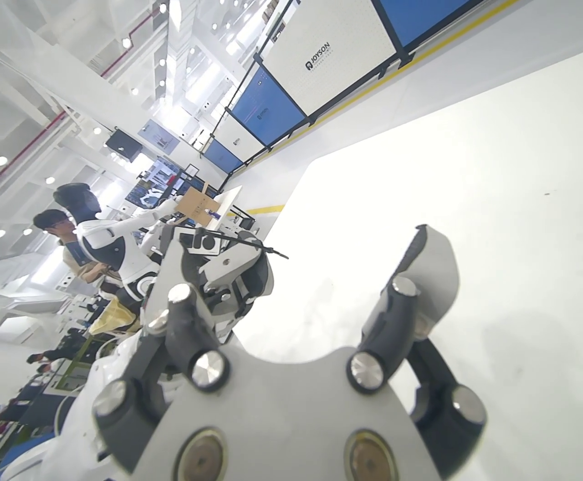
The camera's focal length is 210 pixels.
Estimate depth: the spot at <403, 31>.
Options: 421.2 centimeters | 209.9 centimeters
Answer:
209.9 centimeters
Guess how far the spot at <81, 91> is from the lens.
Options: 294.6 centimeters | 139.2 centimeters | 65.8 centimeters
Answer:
294.6 centimeters
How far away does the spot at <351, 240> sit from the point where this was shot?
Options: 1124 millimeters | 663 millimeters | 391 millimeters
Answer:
391 millimeters
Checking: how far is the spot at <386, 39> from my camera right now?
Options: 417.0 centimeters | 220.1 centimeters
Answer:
220.1 centimeters
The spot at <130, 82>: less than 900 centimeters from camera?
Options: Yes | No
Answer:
Yes
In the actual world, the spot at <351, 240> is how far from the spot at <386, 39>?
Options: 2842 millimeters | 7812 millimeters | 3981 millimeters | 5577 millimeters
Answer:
2842 millimeters
